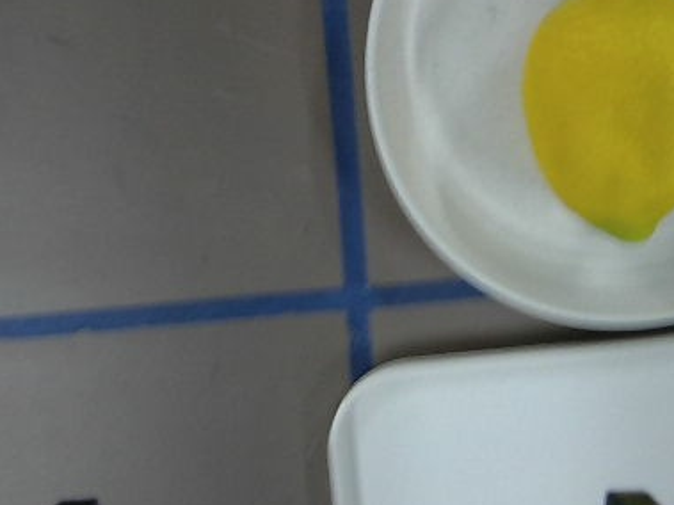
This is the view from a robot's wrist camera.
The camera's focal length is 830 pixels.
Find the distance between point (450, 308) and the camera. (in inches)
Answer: around 13.8 in
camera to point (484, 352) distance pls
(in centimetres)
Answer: around 35.5 cm
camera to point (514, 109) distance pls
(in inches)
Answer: around 12.9 in
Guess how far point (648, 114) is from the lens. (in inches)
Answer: around 10.7 in
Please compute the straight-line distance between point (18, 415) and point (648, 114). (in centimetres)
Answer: around 27.6 cm
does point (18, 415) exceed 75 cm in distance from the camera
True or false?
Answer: false
